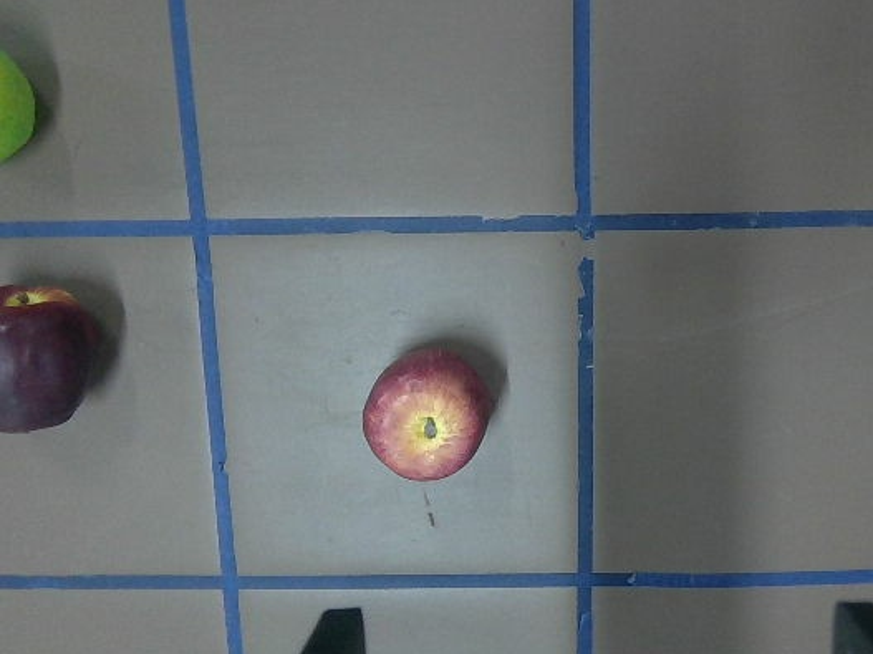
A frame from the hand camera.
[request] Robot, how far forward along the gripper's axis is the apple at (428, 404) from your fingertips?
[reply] 27.2 cm.
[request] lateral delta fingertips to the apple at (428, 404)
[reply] Left by 7.4 cm.
